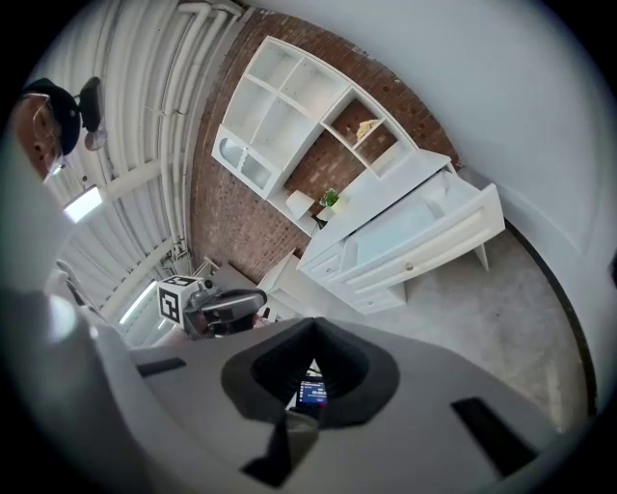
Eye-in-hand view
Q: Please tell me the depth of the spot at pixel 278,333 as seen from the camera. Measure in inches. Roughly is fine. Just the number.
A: 3
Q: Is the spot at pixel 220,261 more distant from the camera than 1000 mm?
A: yep
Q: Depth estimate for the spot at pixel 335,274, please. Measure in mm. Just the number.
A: 919
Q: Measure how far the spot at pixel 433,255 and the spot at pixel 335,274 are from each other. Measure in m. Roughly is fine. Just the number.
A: 0.63
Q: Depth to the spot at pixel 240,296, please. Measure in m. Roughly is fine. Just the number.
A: 0.22
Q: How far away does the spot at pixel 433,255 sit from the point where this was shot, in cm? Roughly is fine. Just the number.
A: 35
